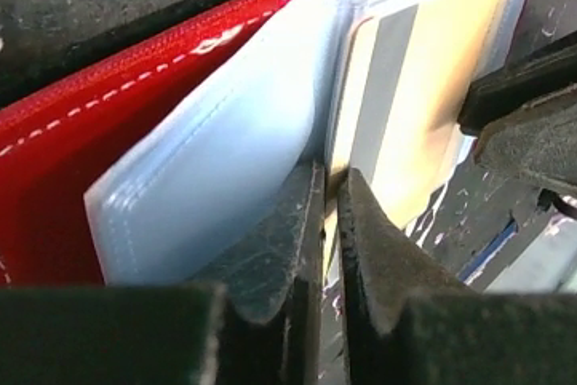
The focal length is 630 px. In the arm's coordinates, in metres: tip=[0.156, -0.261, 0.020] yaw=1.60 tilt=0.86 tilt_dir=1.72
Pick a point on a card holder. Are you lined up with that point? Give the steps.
Card holder: at (7, 181)
Going straight down, the gripper lands at: (309, 166)
Offset right in the picture ≈ -0.058 m
Offset up in the picture ≈ 0.054 m, ignoring height (the point only appears below the landing spot because of the viewpoint)
Picture right, in the arm's axes = (cos(yaw), sin(yaw)) = (cos(1.60), sin(1.60)) = (-0.029, 1.000)
Picture up, in the arm's axes = (-sin(yaw), cos(yaw)) = (-1.000, -0.029)
Move = offset right · picture right + offset up · picture up = -0.058 · (-0.029, 1.000) + 0.054 · (-1.000, -0.029) = (-0.052, -0.060) m
Goal = tip + move = (0.156, -0.261) + (-0.052, -0.060) = (0.104, -0.321) m
Length of the move = √((-0.052)² + (-0.060)²) = 0.079 m
Lined up (within 0.02 m)? 0.079 ≥ 0.02, so no
